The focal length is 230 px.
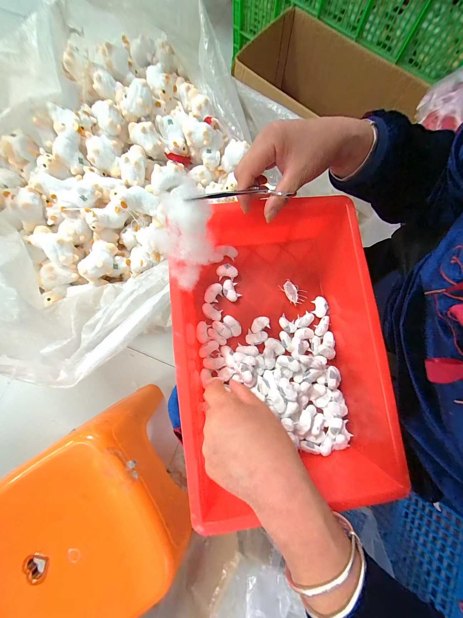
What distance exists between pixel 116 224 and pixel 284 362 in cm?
62.5

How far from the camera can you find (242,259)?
373 millimetres

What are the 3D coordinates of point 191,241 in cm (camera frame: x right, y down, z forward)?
(-3.7, -6.3, 21.4)

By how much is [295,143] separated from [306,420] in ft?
1.125

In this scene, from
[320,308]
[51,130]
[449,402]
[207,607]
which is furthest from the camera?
[51,130]

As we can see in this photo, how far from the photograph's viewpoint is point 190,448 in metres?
0.250

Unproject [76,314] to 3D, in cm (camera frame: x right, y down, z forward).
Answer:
(-38.0, 1.3, 56.2)

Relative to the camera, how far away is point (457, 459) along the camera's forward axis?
0.225 meters

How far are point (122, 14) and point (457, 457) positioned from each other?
1.236 meters

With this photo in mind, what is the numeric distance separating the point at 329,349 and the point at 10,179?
1.019 metres

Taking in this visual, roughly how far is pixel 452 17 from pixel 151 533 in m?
1.309

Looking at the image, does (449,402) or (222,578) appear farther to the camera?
(222,578)

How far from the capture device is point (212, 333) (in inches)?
13.55

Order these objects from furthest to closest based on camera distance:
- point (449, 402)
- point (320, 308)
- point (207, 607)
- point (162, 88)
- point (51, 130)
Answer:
1. point (162, 88)
2. point (51, 130)
3. point (207, 607)
4. point (320, 308)
5. point (449, 402)

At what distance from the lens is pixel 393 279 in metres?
0.353

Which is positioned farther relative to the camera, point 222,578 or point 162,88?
point 162,88

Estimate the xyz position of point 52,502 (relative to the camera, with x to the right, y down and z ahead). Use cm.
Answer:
(-34.2, 36.9, 43.9)

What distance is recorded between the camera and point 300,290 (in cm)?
37.4

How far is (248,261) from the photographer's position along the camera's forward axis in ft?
1.232

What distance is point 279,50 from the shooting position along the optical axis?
0.705m

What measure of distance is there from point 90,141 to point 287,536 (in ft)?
3.034

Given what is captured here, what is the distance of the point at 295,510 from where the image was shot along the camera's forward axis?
0.595 feet
